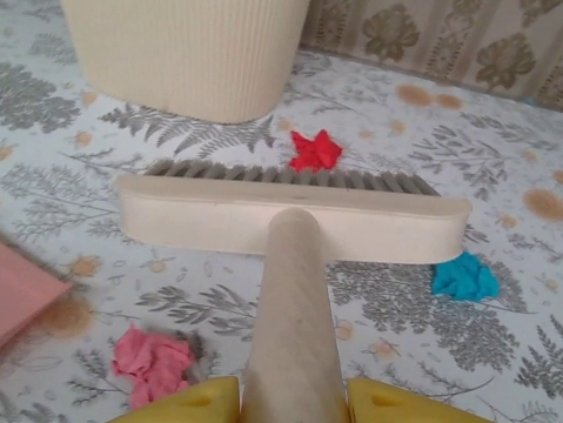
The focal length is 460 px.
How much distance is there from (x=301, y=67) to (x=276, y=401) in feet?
1.559

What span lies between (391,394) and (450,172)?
1.253 feet

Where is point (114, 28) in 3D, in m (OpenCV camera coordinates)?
(-0.134, -0.147, 0.372)

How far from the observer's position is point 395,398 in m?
0.081

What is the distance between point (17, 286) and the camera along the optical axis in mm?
292

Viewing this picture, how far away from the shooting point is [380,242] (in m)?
0.193

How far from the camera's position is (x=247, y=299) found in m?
0.312

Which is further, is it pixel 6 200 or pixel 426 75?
pixel 426 75

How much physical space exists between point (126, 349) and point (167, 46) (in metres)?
0.241

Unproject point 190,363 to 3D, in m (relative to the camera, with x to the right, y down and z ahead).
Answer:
(-0.055, 0.093, 0.276)

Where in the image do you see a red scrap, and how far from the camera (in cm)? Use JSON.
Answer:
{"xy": [316, 152], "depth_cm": 39.6}

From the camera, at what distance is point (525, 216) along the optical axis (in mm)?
406

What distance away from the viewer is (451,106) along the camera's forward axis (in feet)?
1.668

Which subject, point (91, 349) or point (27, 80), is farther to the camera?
point (27, 80)

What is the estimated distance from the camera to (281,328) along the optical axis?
0.348ft

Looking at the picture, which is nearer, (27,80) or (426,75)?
(27,80)

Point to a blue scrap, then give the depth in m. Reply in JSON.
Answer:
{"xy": [464, 279], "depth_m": 0.326}

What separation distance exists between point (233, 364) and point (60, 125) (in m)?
0.263

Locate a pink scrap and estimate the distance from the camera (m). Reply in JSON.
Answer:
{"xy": [151, 362], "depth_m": 0.248}

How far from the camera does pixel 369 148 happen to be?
0.438 metres

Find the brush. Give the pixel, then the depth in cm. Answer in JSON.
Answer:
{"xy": [288, 217], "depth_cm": 17.9}
